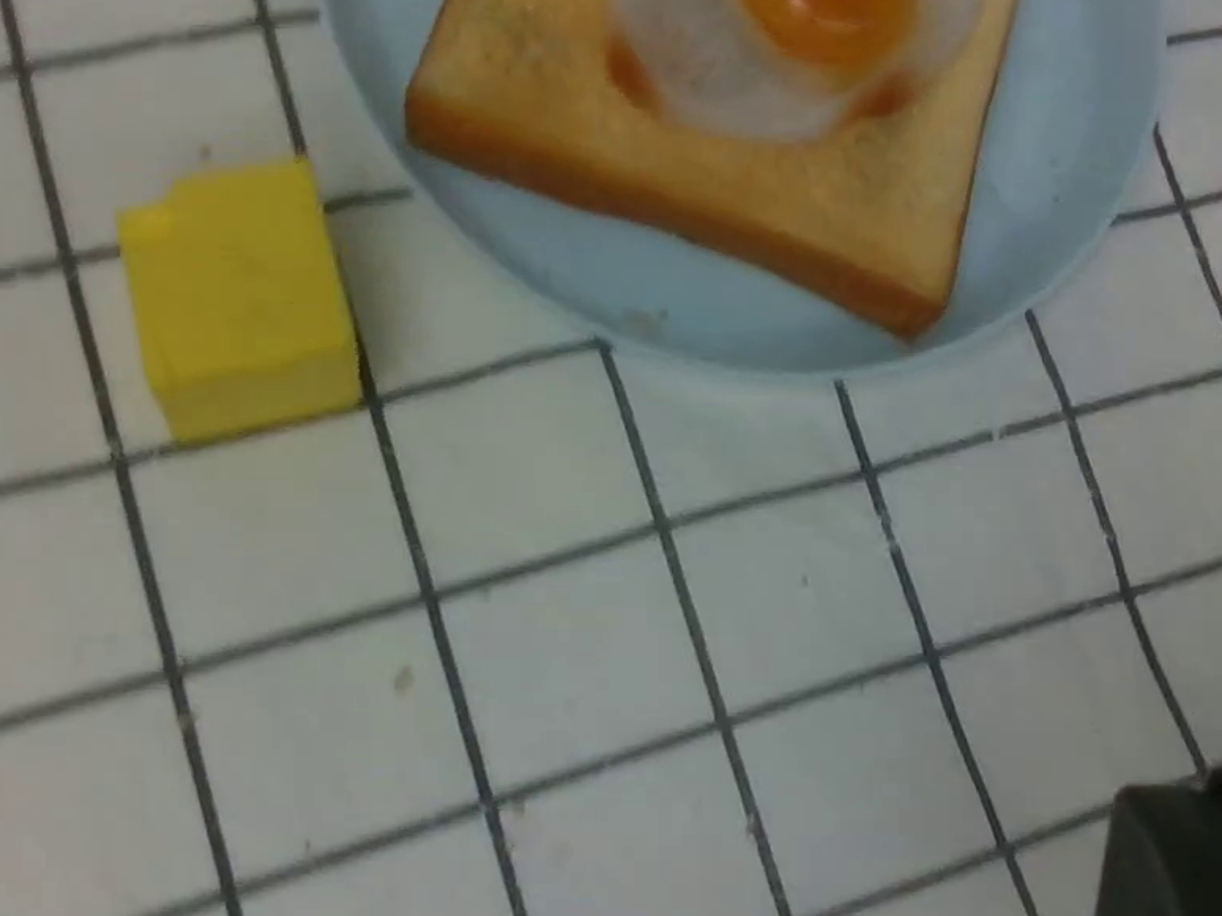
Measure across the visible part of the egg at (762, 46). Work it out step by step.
Actual span ~ 7.3 cm
Edges: (615, 46), (962, 46)
Span in pixels = 962 - 615 = 347 px
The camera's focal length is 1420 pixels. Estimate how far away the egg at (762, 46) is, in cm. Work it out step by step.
Depth = focal length * actual span / span in pixels = 1420 * 7.3 / 347 = 29.9 cm
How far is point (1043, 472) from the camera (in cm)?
30.6
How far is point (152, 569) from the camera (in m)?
0.264
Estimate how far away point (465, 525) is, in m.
0.278
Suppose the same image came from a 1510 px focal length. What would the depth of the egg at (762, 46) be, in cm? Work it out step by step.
Depth = focal length * actual span / span in pixels = 1510 * 7.3 / 347 = 31.8 cm
